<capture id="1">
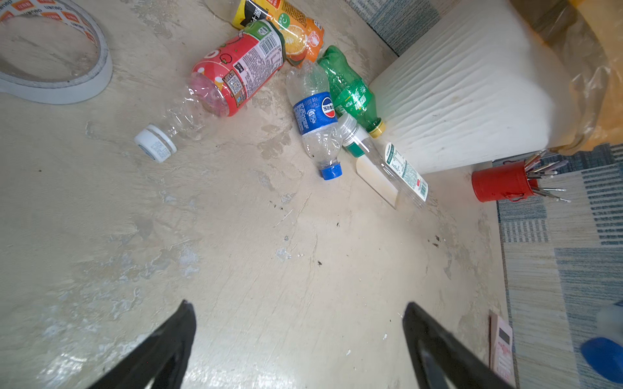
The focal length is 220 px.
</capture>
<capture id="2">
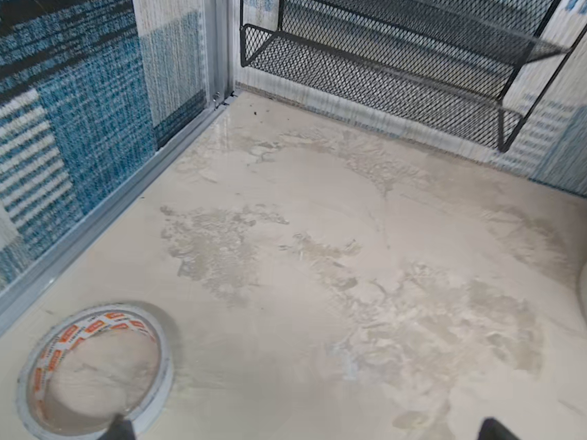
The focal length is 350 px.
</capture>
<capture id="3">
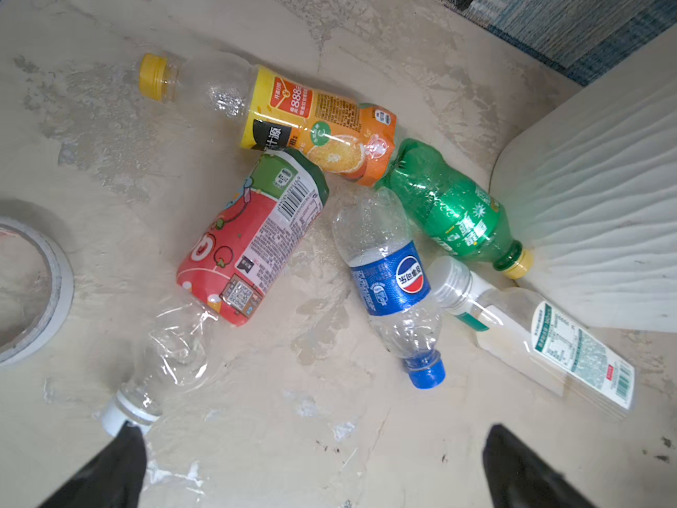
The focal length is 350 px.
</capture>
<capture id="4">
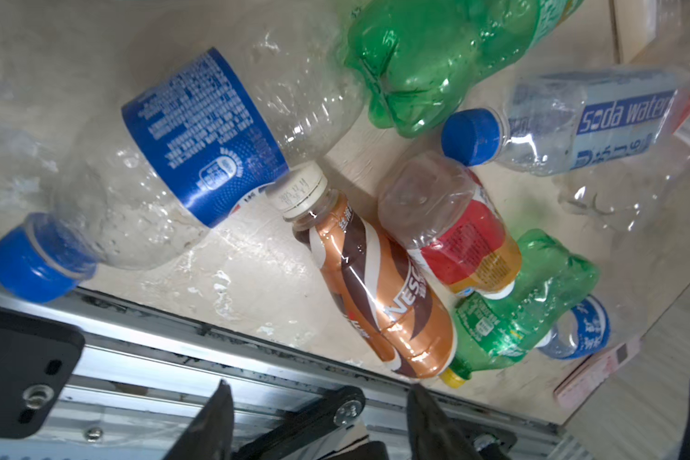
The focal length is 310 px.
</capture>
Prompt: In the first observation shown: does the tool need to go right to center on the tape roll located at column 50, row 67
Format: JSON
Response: {"estimate": false}

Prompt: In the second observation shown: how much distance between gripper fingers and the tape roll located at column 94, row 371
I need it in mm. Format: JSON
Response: {"estimate_mm": 220}

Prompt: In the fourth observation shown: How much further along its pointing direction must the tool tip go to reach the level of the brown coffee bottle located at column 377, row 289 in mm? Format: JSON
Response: {"estimate_mm": 80}

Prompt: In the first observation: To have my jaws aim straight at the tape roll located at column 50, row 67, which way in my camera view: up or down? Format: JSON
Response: {"estimate": "up"}

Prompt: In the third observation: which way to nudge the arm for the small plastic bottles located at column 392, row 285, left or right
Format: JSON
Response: {"estimate": "right"}

